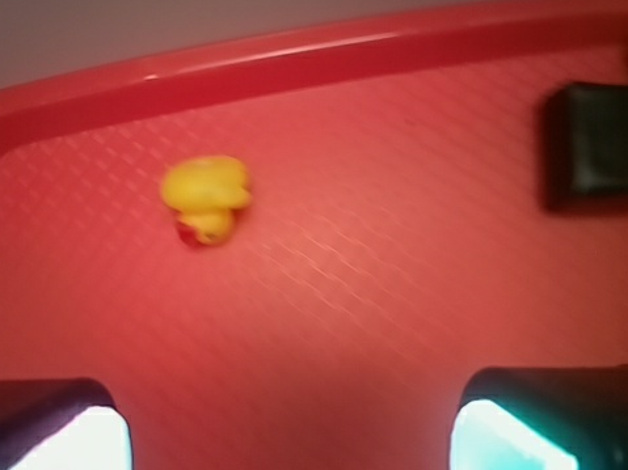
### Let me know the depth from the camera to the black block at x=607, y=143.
~6.3 in

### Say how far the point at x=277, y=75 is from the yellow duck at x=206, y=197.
~2.4 in

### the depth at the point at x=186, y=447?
~6.2 in

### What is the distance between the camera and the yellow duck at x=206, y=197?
~5.9 in

